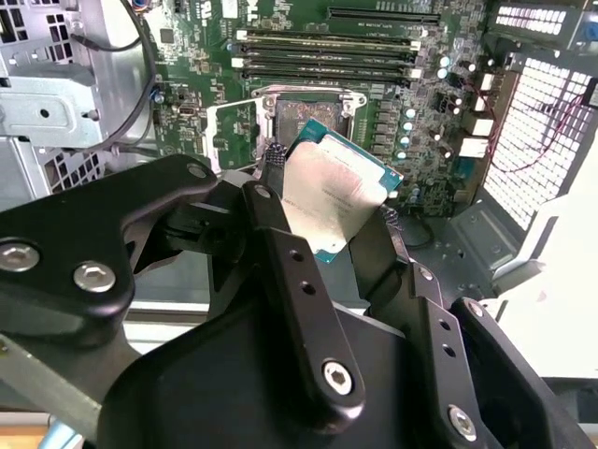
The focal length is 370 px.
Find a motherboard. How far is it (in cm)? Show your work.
Position in the image: (377, 69)
Endpoints: (155, 108), (463, 108)
Apparent span = 463 - 155 = 308 px
Actual span ≈ 27.8 cm
Depth = focal length * actual span / apparent span = 370 * 27.8 / 308 = 33.4 cm
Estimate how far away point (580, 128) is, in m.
0.214
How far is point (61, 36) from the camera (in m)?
0.298
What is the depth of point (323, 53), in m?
0.309
